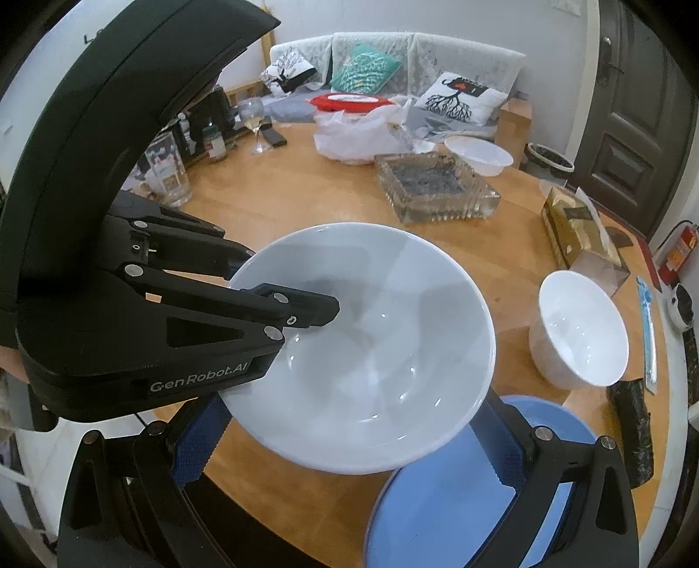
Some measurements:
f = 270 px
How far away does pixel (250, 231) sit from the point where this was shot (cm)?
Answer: Estimated at 35.8 centimetres.
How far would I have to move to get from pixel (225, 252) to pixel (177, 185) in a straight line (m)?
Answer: ~0.430 metres
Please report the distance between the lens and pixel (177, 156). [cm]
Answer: I'd estimate 38.3 centimetres.
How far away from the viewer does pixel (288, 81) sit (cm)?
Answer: I'd say 144.1 centimetres.
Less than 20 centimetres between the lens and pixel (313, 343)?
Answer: yep
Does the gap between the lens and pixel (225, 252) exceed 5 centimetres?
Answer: yep
